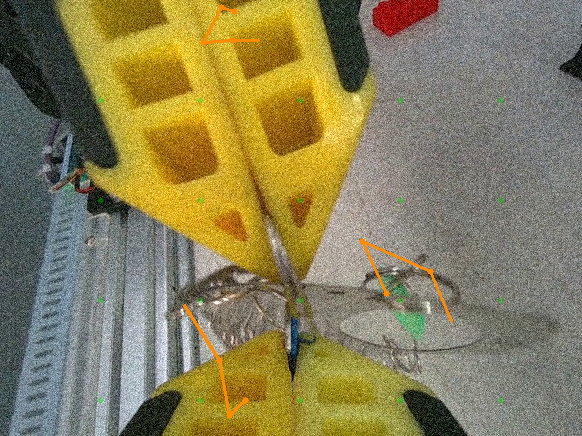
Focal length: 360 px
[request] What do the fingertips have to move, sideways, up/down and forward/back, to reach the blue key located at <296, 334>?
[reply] 0.1cm to the right, 1.2cm up, 0.5cm back
